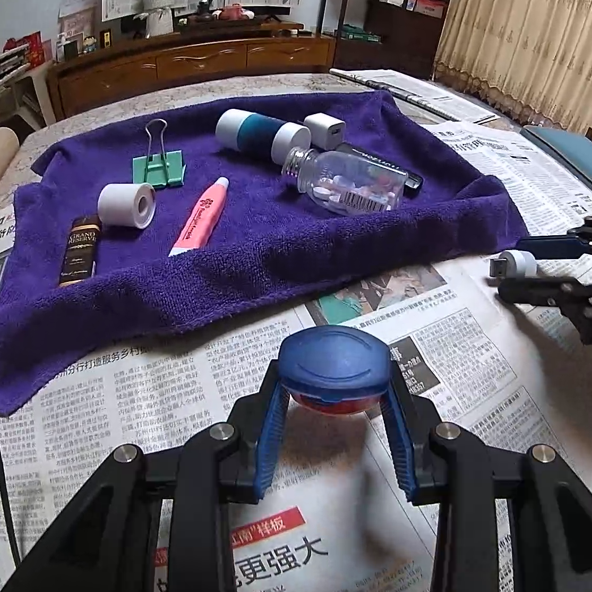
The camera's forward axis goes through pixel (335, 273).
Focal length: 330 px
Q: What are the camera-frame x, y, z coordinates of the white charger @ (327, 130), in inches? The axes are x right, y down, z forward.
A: (-0.2, -5.3, 10.1)
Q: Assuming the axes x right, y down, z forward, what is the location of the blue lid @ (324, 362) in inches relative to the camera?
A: (-0.1, 0.9, 3.8)
